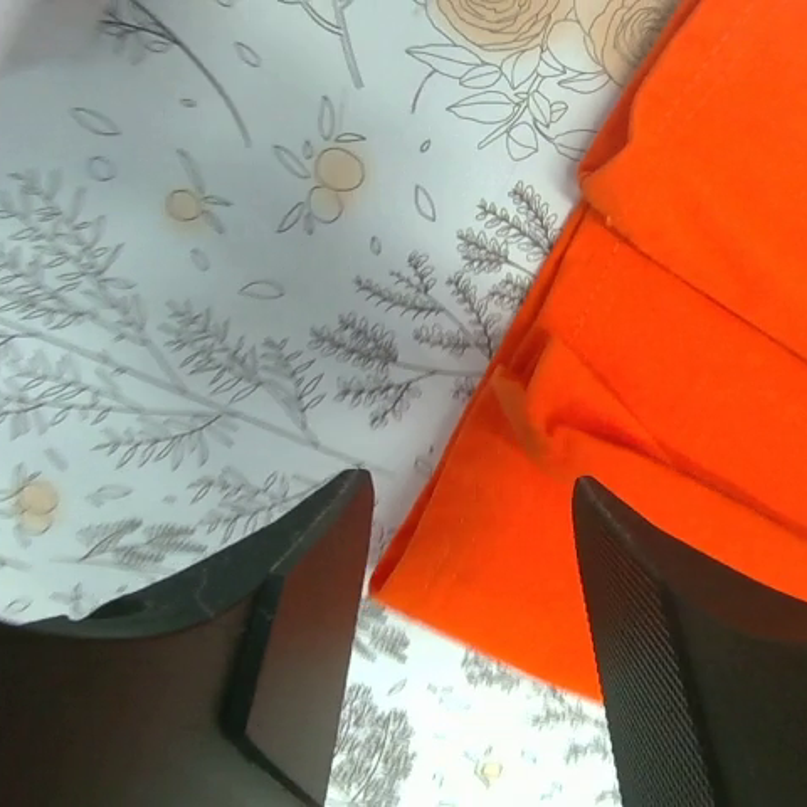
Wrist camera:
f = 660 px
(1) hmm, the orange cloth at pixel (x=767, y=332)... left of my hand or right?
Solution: right
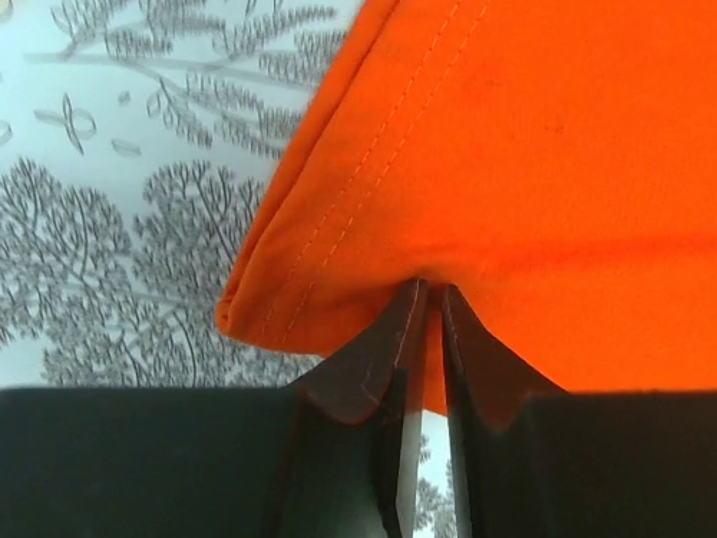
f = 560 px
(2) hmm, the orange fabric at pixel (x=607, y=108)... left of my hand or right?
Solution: right
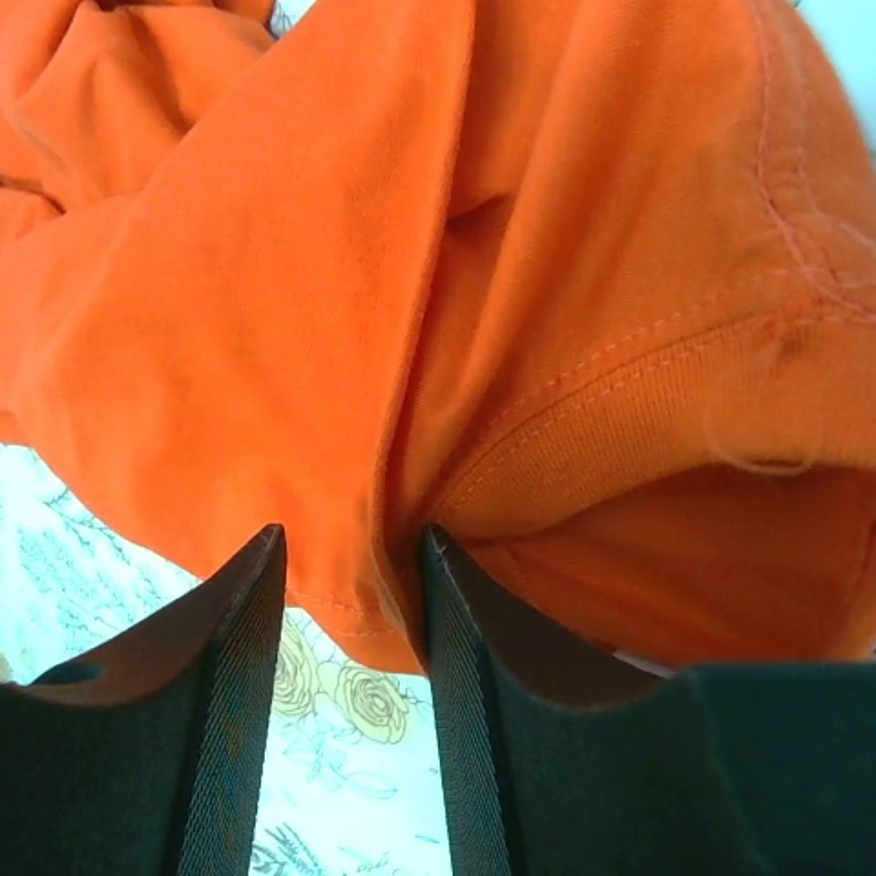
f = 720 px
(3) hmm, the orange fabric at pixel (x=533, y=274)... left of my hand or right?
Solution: right
